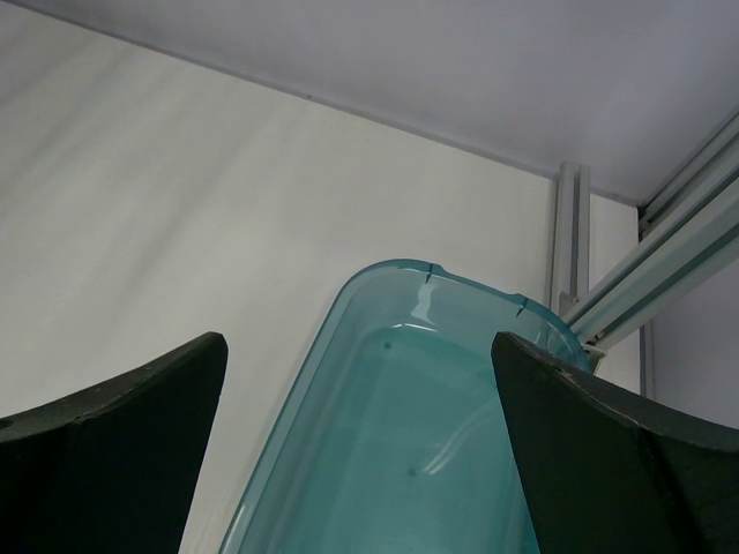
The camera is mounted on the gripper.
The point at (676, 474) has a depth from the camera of 6 centimetres.
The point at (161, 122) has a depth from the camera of 63 centimetres.
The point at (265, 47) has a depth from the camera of 68 centimetres.
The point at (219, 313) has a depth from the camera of 49 centimetres.
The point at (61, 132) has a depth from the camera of 60 centimetres.
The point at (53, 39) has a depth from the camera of 70 centimetres.
